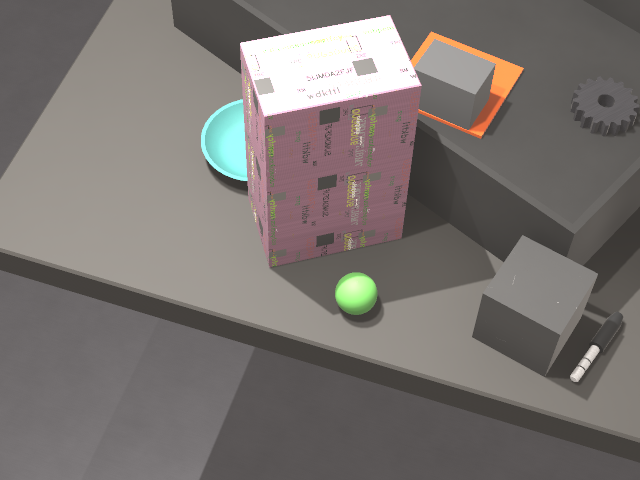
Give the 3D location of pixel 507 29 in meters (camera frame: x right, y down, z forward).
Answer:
(0.153, -0.172, 0.928)

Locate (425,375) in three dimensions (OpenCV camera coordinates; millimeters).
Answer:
(69, 89, 747)

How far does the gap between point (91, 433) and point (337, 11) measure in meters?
0.980

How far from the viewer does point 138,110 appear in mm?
874

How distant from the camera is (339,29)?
2.310ft

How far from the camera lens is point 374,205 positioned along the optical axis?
0.766m

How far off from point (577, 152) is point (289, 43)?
270 mm

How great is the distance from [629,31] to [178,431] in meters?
1.024

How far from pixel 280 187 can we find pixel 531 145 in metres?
0.232

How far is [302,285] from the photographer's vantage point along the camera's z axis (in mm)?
785

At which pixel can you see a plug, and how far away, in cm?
(598, 344), 75.0 cm

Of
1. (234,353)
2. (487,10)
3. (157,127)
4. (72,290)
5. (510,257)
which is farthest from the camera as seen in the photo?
(234,353)

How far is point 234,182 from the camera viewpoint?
83.6 cm

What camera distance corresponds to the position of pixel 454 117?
0.858 m

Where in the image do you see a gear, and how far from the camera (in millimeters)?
(600, 115), 859 millimeters

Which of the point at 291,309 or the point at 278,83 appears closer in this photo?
the point at 278,83

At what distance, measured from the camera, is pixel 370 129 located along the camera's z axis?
0.699 meters

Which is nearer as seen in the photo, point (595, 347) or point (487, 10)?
point (595, 347)

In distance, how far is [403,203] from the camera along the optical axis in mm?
774
